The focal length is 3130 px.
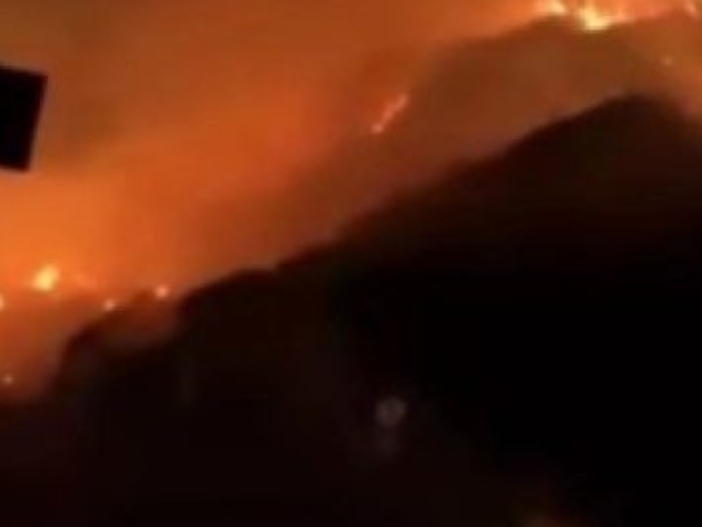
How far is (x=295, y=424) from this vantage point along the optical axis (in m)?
57.5

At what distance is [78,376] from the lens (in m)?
68.4

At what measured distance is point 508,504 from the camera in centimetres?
4310

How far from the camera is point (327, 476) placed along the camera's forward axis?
52.1 meters

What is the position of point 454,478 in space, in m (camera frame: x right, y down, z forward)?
(1.53, 3.17, 46.26)

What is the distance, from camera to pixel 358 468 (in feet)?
173

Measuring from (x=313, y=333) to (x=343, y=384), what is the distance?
15.1 ft

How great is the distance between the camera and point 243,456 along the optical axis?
189ft

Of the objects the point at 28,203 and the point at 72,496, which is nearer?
the point at 72,496

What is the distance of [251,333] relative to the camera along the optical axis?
65.2 meters

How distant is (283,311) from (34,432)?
6997 mm

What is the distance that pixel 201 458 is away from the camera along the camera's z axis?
2254 inches

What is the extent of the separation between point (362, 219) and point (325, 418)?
66.7ft

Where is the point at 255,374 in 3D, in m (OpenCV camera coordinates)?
(-1.92, 2.24, 62.87)

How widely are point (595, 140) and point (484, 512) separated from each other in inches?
1466

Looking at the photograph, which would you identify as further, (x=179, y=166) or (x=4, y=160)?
(x=179, y=166)

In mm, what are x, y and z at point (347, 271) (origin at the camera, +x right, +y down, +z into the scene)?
(-78, 156, 61344)

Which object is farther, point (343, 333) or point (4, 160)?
point (343, 333)

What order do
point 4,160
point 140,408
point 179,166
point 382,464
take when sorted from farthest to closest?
1. point 179,166
2. point 140,408
3. point 382,464
4. point 4,160

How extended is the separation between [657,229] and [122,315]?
79.2 ft

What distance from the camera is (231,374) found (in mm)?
64118

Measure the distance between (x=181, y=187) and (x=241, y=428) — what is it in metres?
16.9

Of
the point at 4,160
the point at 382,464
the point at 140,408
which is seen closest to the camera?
the point at 4,160
